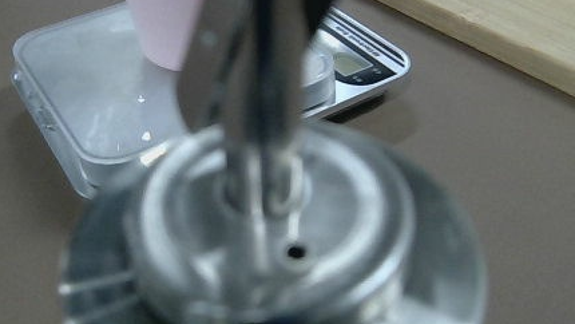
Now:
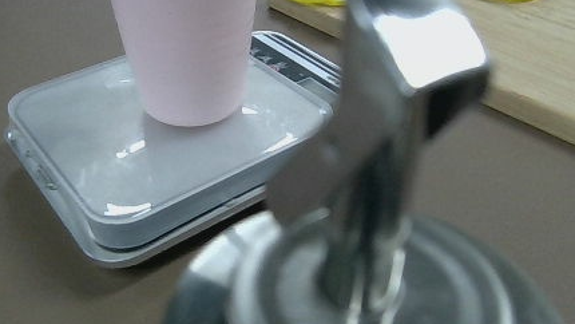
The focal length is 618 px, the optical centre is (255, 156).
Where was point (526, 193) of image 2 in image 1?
[530, 151]
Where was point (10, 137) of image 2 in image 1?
[15, 79]
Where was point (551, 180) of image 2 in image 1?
[559, 138]
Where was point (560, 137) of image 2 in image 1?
[574, 95]
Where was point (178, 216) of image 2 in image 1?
hidden
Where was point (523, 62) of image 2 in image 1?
[543, 17]
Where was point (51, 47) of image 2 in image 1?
out of view
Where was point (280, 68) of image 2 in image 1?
hidden
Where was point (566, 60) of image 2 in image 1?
out of view
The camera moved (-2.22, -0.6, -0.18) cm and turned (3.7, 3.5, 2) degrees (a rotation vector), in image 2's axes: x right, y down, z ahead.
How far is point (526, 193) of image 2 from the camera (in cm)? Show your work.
In image 1: (530, 151)
Lens distortion: small
Without the rotation = (530, 151) rotated by (-3.7, -3.5, -2) degrees = (487, 182)
Disparity in x = 487 - 526 = -39 px
Pixels from centre = 487 - 255 = 232 px
Depth = (focal length * move right - pixels from centre * move ahead) / disparity = (618 * (-2.22) - 232 * (-0.18)) / (-39) = (-1371.96 - (-41.76)) / (-39) = -1330.2 / (-39) = 34.1 cm
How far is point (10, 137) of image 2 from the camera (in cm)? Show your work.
In image 1: (15, 79)
Lens distortion: small
Without the rotation = (15, 79) rotated by (-3.7, -3.5, -2) degrees = (-30, 127)
Disparity in x = -30 - 10 = -40 px
Pixels from centre = -30 - 255 = -285 px
Depth = (focal length * move right - pixels from centre * move ahead) / disparity = (618 * (-2.22) - (-285) * (-0.18)) / (-40) = (-1371.96 - 51.3) / (-40) = -1423.26 / (-40) = 35.6 cm
